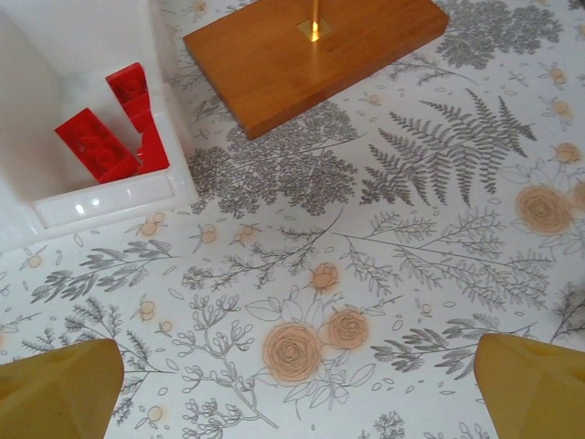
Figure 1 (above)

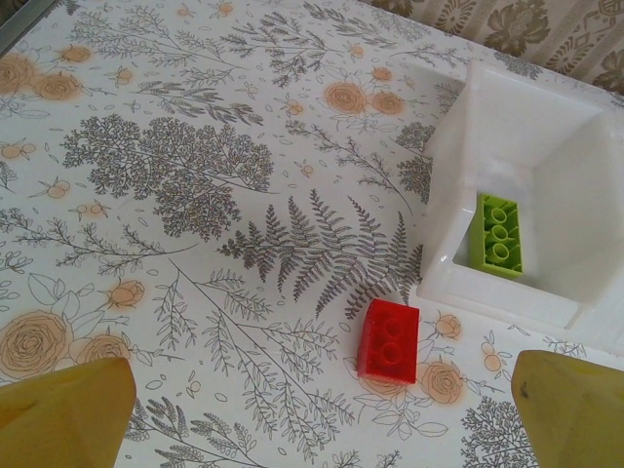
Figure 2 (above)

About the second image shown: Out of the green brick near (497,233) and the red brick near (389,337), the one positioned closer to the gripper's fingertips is the red brick.
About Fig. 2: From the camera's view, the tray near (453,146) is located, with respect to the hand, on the right.
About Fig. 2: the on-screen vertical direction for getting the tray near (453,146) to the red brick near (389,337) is down
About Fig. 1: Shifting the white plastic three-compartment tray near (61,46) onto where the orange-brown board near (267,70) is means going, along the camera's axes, 6.8 inches to the right, 0.7 inches down and 0.3 inches forward.
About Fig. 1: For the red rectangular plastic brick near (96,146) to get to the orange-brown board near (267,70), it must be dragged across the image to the right.
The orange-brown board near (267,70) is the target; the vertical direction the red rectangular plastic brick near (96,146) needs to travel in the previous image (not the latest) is up.
